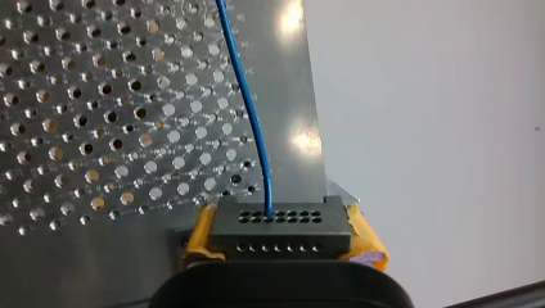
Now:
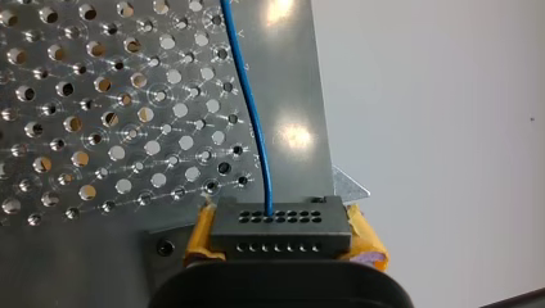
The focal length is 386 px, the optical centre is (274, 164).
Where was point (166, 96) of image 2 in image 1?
[190, 121]
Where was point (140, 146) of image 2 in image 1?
[169, 162]
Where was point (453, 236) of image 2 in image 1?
[435, 238]
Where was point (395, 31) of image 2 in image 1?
[381, 63]
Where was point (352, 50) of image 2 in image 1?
[344, 80]
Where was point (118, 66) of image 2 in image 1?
[152, 97]
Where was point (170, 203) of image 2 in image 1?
[192, 207]
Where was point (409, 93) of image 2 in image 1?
[394, 114]
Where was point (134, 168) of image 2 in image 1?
[163, 179]
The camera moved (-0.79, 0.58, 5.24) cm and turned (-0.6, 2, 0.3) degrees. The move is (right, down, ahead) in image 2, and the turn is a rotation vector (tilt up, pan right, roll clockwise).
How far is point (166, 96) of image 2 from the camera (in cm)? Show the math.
In image 1: (190, 121)
Lens distortion: small
Without the rotation = (190, 121) rotated by (0.6, -2, -0.3) degrees = (175, 117)
Disparity in y = 117 - 96 = 21 px
Pixels from centre = 117 - 164 = -47 px
Depth = (focal length × move down - pixels from centre × move ahead) / disparity = (386 × 0.58 - (-47) × 5.24) / 21 = (223.88 - (-246.28)) / 21 = 470.16 / 21 = 22.4 cm
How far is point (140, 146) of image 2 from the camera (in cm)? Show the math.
In image 1: (169, 162)
Lens distortion: small
Without the rotation = (169, 162) rotated by (0.6, -2, -0.3) degrees = (154, 159)
Disparity in x = 154 - 140 = 14 px
Pixels from centre = 154 - 274 = -120 px
Depth = (focal length × move right - pixels from centre × move ahead) / disparity = (386 × (-0.79) - (-120) × 5.24) / 14 = (-304.94 - (-628.8)) / 14 = 323.86 / 14 = 23.1 cm
